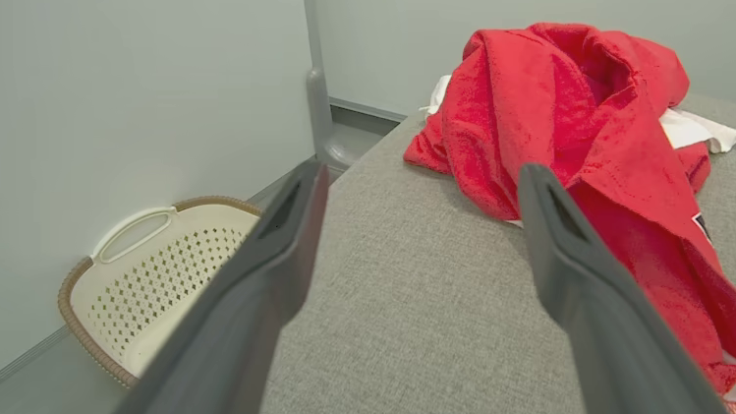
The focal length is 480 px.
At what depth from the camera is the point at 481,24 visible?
0.809m

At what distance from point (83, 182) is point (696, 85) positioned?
855 millimetres

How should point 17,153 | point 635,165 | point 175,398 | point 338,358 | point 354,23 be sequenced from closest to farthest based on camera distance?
point 175,398 < point 635,165 < point 338,358 < point 17,153 < point 354,23

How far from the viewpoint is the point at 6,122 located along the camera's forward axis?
0.490m

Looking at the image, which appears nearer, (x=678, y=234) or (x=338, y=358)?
(x=678, y=234)

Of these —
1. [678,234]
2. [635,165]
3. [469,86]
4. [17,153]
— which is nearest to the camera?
[678,234]

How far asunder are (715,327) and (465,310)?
0.118 meters

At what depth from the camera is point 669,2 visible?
64.3 centimetres

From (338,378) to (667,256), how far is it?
168mm

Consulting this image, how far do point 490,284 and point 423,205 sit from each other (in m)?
0.082

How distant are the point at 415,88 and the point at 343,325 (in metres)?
0.755

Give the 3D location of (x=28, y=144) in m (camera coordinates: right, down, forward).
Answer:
(-0.352, -0.066, 0.515)

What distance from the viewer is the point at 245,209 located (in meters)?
0.674

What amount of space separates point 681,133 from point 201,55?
1.832ft

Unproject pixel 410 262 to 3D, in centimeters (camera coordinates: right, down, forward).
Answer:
(2.6, 3.3, 29.8)

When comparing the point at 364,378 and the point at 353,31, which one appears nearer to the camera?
the point at 364,378

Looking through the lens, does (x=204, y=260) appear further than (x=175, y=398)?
Yes

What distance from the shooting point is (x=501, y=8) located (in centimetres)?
77.5

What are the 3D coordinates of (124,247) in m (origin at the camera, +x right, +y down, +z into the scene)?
(-0.312, 0.050, 0.650)

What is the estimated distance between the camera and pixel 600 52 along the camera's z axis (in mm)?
296

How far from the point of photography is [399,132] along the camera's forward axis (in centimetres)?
44.1

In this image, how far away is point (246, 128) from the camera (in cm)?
73.6

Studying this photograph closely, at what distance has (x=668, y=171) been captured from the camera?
236 mm
